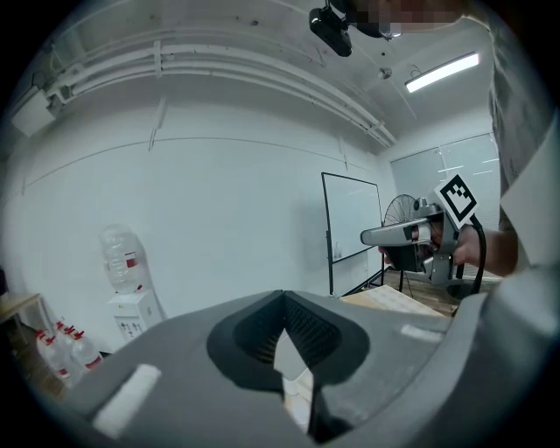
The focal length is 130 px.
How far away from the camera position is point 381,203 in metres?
2.161

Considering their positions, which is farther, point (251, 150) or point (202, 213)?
point (251, 150)

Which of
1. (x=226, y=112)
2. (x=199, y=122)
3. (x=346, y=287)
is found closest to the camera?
(x=199, y=122)

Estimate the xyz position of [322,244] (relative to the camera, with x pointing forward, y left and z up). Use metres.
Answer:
(1.461, -0.484, -0.227)

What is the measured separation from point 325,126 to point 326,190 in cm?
132.6

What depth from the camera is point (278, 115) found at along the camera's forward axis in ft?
4.458

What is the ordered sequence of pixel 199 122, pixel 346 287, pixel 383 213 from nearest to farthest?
pixel 199 122 → pixel 346 287 → pixel 383 213

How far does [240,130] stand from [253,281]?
1475 mm

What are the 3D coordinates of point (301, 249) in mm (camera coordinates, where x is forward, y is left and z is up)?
(1341, -221, -260)

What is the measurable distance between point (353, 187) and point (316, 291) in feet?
4.138

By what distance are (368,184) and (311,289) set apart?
1515 mm

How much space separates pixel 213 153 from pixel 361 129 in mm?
2158

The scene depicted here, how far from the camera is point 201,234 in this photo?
3.179ft

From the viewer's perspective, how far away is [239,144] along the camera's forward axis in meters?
1.139

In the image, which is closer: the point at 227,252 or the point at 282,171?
the point at 227,252

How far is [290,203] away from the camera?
1.322 m

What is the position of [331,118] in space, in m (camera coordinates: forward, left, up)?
(1.800, -0.866, 1.807)

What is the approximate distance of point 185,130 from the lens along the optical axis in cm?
91.7

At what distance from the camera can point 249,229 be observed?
1.138 m

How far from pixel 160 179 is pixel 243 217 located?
784mm

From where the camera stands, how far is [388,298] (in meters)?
0.541

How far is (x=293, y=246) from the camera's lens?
4.286ft

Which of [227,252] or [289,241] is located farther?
[289,241]
